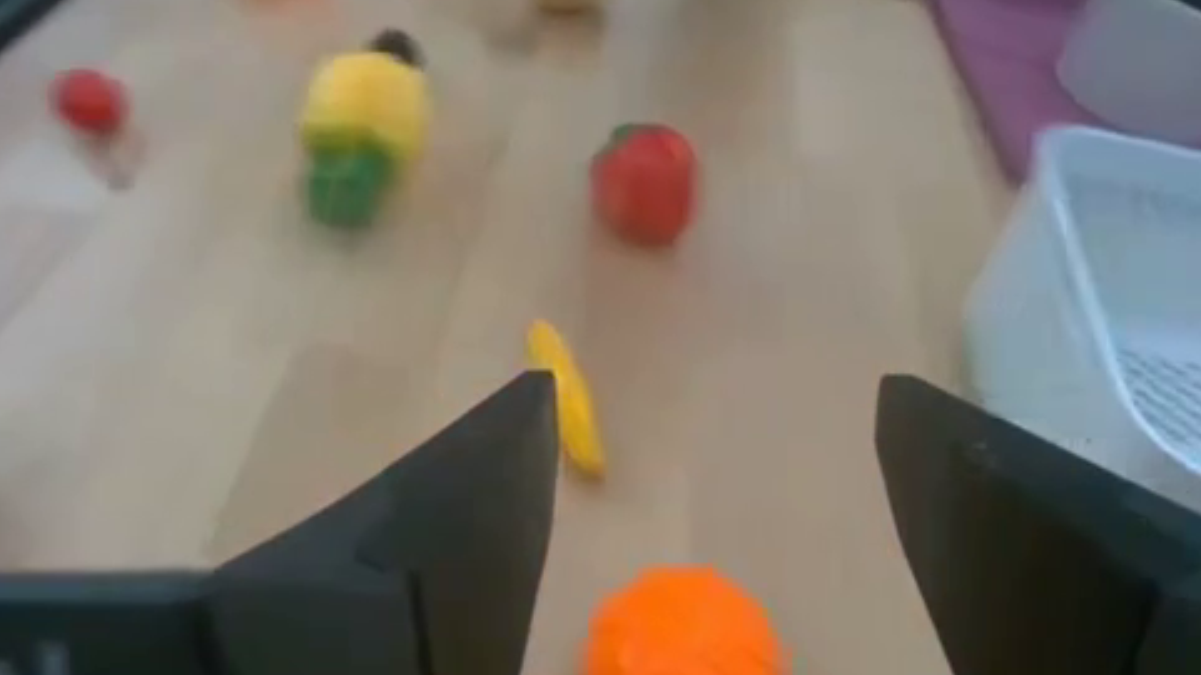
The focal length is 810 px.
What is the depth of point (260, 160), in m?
0.347
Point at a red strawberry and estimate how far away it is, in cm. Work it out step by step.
Position in the image: (641, 168)
Edge pixels: (644, 125), (644, 242)
Apparent span = 242 - 125 = 117 px
True span ≈ 4.8 cm
Depth = focal length × true span / apparent span = 810 × 4.8 / 117 = 33.2 cm
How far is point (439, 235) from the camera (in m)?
0.334
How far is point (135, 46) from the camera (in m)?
0.386
